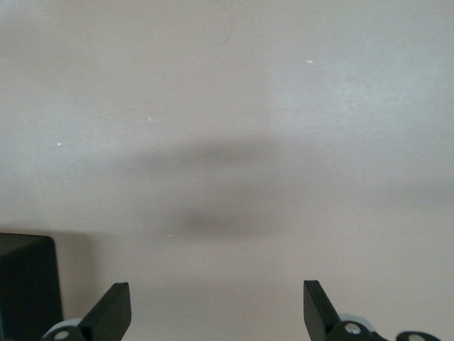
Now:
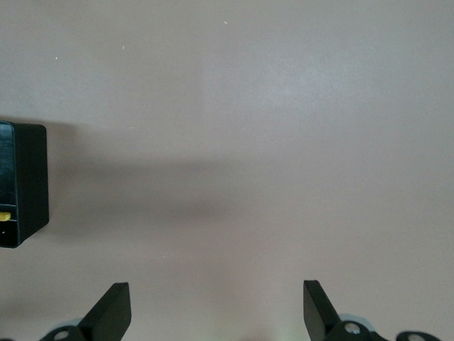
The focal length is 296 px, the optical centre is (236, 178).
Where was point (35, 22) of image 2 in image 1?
[28, 98]
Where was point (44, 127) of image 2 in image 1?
[51, 239]
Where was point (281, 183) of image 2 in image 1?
[416, 314]
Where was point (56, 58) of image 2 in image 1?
[59, 144]
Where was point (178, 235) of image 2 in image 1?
out of view
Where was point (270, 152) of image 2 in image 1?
[395, 267]
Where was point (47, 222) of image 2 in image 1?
out of view
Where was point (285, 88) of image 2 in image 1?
[418, 163]
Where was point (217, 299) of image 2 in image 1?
out of view
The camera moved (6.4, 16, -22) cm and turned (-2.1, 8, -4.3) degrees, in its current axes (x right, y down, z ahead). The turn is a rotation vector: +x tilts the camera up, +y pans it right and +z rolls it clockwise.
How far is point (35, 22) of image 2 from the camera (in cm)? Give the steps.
In image 1: (28, 98)
Lens distortion: small
With the camera's turn undone = (28, 98) rotated by (2.1, -8, 4.3) degrees = (-36, 57)
Shift in x = -36 - 35 = -71 px
Pixels from centre = -36 - 236 = -272 px
Depth = (focal length * move right - pixels from centre * move ahead) / shift = (296 * 6.4 - (-272) * (-22)) / (-71) = (1894.4 - 5984) / (-71) = -4089.6 / (-71) = 57.6 cm
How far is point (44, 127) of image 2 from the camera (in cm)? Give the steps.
In image 1: (51, 239)
Lens distortion: small
With the camera's turn undone = (51, 239) rotated by (2.1, -8, 4.3) degrees = (-15, 217)
Shift in y = 217 - 127 = 90 px
Pixels from centre = 217 - 178 = 39 px
Depth = (focal length * move down - pixels from centre * move ahead) / shift = (296 * 16 - 39 * (-22)) / 90 = (4736 - (-858)) / 90 = 5594 / 90 = 62.2 cm
